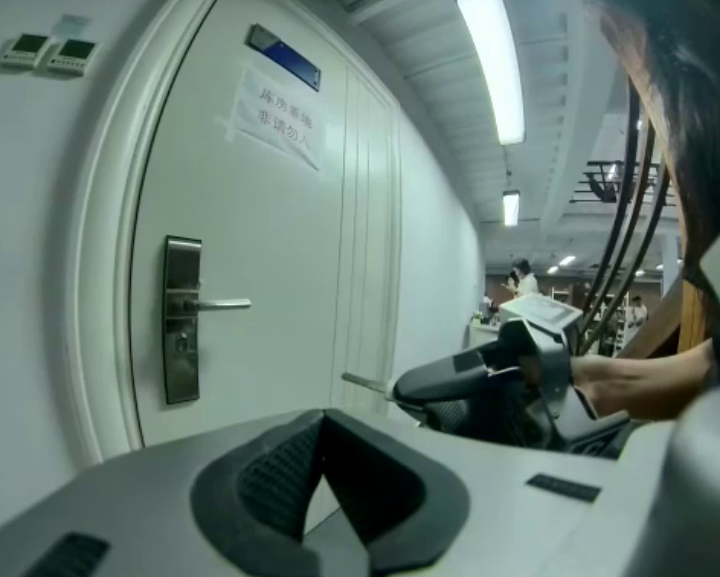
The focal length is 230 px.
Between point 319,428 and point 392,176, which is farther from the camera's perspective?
point 392,176

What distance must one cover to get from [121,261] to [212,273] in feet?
0.57

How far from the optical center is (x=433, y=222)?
1.61 meters

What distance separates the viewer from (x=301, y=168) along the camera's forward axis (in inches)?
23.21

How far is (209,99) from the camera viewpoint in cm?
35.7

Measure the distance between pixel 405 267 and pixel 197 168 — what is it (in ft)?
3.21

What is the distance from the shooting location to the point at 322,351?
692 mm

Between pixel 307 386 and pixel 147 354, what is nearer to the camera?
pixel 147 354

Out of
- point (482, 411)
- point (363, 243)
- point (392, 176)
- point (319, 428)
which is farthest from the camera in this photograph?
point (392, 176)

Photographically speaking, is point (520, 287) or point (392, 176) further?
point (520, 287)

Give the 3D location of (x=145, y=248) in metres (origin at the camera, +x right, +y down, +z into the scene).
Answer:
(-0.366, -0.076, 0.294)

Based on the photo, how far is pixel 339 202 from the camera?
2.404 feet

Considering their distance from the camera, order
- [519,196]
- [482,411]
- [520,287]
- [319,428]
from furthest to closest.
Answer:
1. [520,287]
2. [519,196]
3. [482,411]
4. [319,428]

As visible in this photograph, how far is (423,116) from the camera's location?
5.013 feet

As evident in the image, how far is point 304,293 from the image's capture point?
0.62 meters

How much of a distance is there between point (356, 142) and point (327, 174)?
250 mm

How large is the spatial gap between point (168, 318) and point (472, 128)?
8.010 feet

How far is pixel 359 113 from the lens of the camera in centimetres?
81.6

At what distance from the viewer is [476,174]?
8.175 ft

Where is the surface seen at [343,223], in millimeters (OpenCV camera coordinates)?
(-50, -217, 754)

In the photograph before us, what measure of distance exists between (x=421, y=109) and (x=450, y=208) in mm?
892

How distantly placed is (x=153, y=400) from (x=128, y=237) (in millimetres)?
306

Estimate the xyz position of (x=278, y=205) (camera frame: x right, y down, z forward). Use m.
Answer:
(-0.199, -0.212, 0.536)
